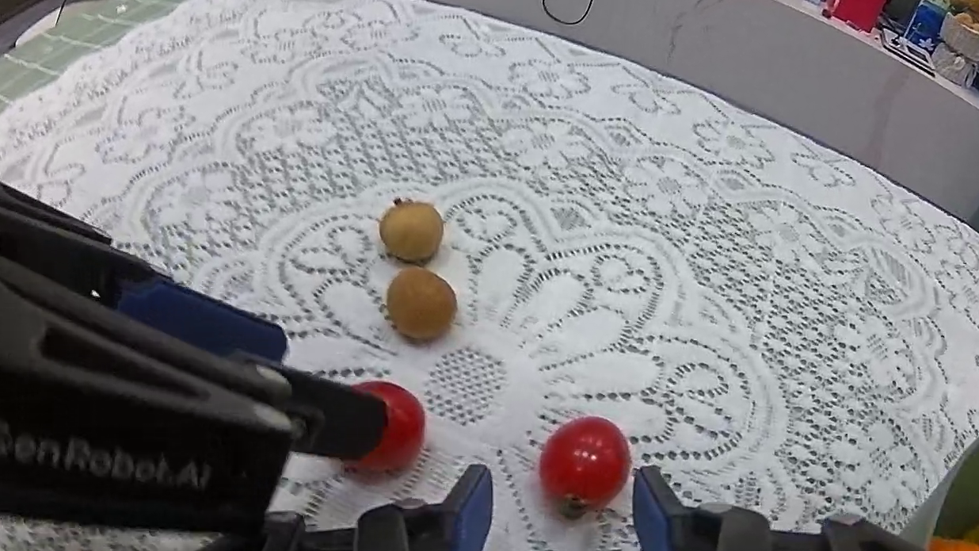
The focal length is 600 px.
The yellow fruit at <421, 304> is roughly 2.8 cm across.
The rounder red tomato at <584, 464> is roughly 3.1 cm across.
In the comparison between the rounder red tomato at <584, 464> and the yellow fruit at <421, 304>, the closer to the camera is the rounder red tomato.
